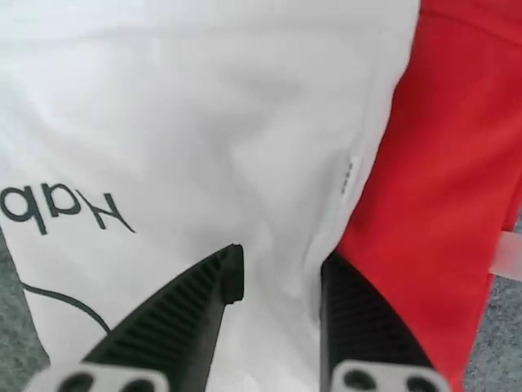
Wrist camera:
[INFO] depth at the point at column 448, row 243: 15.1 cm
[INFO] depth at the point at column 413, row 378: 7.3 cm
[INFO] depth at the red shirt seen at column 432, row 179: 14.6 cm
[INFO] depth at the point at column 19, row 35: 13.4 cm
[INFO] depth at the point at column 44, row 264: 15.0 cm
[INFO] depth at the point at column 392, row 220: 14.9 cm
